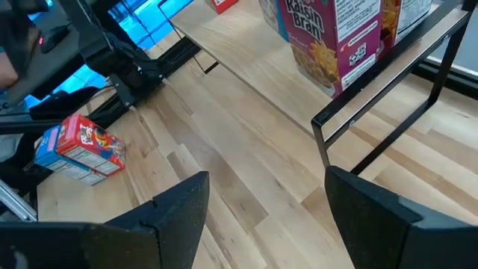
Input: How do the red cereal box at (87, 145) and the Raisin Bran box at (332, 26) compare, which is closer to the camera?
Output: The Raisin Bran box
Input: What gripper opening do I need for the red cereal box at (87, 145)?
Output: 0.080 metres
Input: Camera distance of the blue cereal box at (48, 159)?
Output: 0.438 metres
